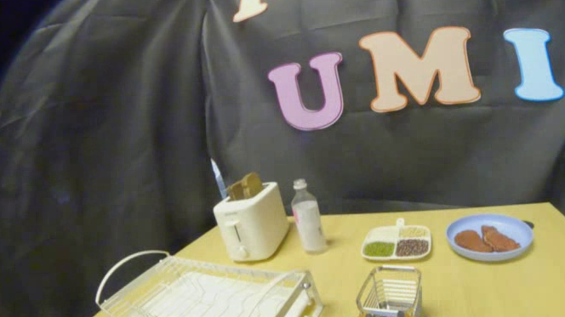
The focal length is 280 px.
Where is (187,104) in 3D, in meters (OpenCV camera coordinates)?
(-0.479, -0.306, 1.283)

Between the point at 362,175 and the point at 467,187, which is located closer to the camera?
the point at 467,187

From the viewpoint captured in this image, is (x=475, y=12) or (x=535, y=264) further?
(x=475, y=12)

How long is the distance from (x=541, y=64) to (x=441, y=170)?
0.55 meters

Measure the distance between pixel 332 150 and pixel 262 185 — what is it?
1.038 feet

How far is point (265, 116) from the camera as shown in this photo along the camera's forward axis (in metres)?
1.13

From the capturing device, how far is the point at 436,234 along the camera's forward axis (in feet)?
1.79

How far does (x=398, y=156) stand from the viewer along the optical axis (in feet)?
2.78

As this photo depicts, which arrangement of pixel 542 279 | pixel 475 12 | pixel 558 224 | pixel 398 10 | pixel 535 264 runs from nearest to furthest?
pixel 542 279 → pixel 535 264 → pixel 558 224 → pixel 475 12 → pixel 398 10

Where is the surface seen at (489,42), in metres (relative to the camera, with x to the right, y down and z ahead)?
(0.588, -0.475, 0.642)

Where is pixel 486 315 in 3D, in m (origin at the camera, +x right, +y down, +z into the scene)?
(0.276, 0.258, 0.256)

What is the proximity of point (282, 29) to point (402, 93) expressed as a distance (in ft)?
1.98

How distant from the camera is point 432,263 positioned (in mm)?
441

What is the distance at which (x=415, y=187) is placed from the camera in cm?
82.3

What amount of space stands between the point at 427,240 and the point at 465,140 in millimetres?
417

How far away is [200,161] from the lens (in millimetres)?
1314

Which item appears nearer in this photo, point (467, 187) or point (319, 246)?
point (319, 246)

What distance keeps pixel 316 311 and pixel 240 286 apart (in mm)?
195

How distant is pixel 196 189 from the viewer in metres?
1.28

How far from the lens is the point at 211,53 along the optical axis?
126.7 cm

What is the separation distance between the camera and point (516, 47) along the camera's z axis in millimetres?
589

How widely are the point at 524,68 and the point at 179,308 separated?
1192 millimetres

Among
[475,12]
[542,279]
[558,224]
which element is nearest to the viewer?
[542,279]
